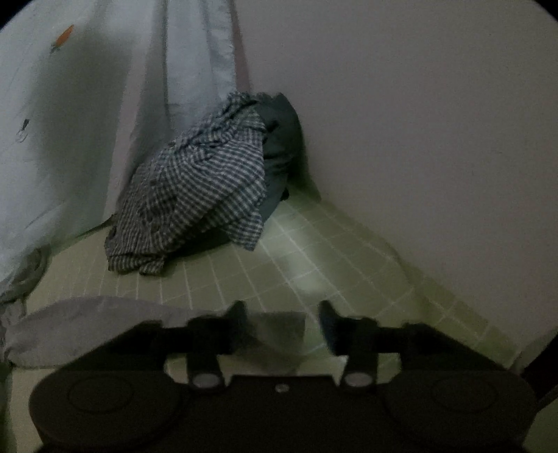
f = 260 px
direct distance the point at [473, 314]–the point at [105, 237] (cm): 61.7
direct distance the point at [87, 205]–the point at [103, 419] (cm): 60.7
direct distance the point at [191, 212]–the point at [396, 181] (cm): 24.7
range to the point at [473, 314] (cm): 18.6
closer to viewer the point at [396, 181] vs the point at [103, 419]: point at [103, 419]
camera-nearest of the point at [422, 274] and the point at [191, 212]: point at [422, 274]
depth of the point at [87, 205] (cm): 46.2
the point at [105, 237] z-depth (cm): 45.0
